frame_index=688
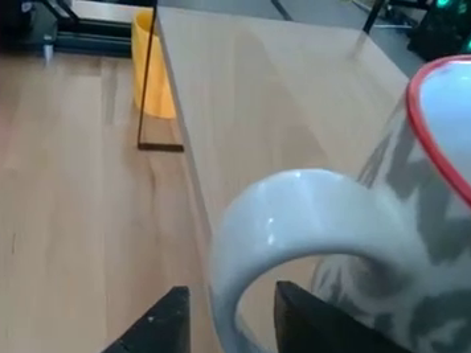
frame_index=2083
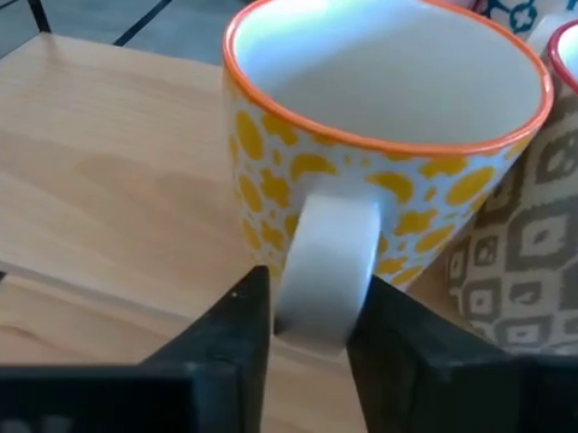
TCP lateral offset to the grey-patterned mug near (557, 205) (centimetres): right by 7
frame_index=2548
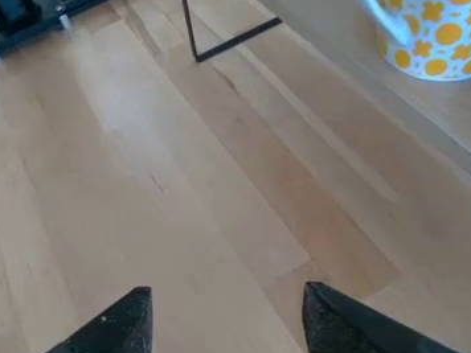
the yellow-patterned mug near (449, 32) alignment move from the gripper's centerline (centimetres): right by 11 and up by 8
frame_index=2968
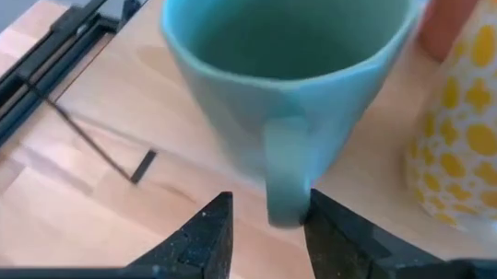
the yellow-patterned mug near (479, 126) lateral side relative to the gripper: right
